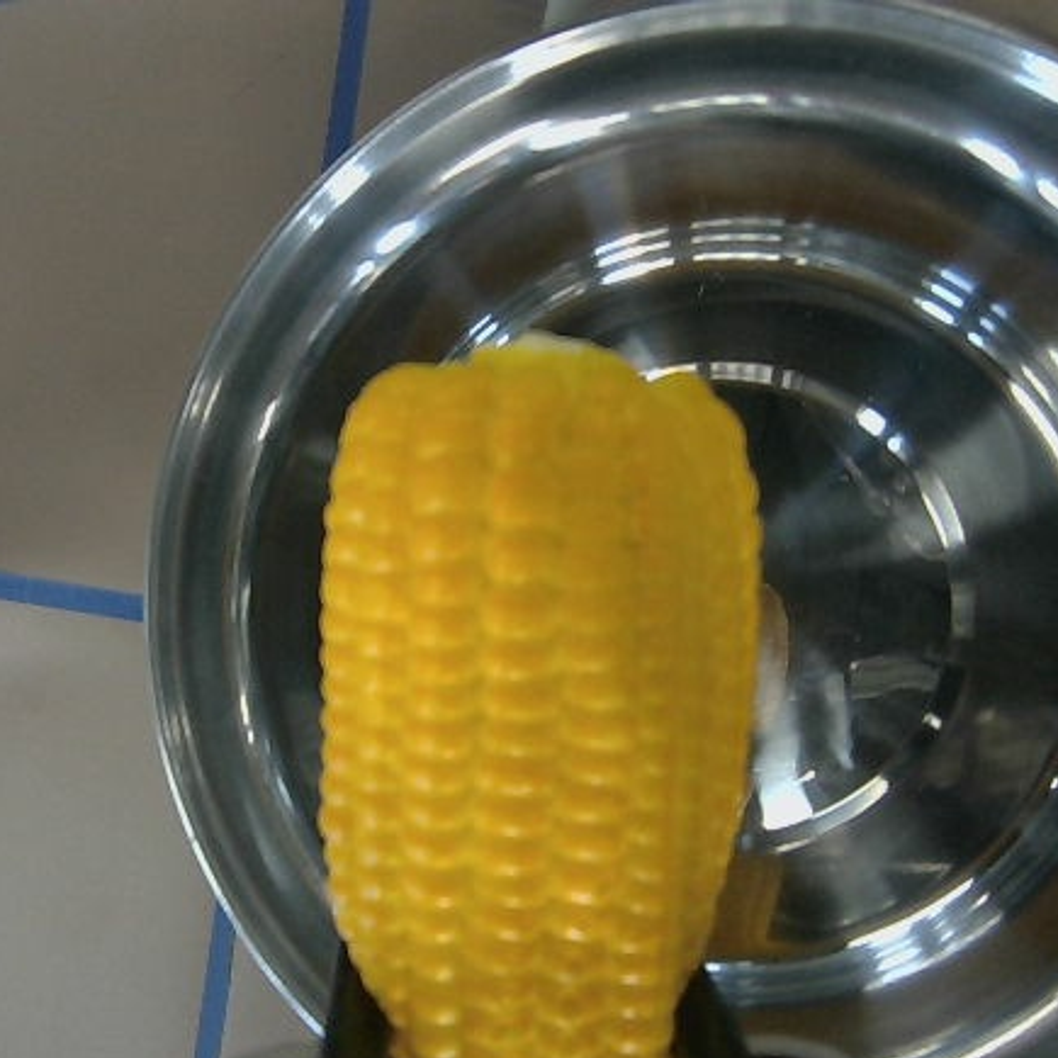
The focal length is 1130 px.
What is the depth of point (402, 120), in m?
0.251
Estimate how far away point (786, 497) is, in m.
0.329
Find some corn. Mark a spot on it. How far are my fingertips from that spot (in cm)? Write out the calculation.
Where the fingertips would meet: pixel (509, 991), depth ≈ 16.0 cm
Corn: pixel (543, 582), depth ≈ 11.5 cm
Ahead = object depth − fingertip depth = 11.5 − 16.0 = -4.5 cm
Right of the fingertips ≈ 0.0 cm
Down from the fingertips ≈ -5.8 cm
Distance = √(ahead² + right² + down²) = √((-4.5)² + 0.0² + (-5.8)²) = 7.3 cm
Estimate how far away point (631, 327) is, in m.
0.320
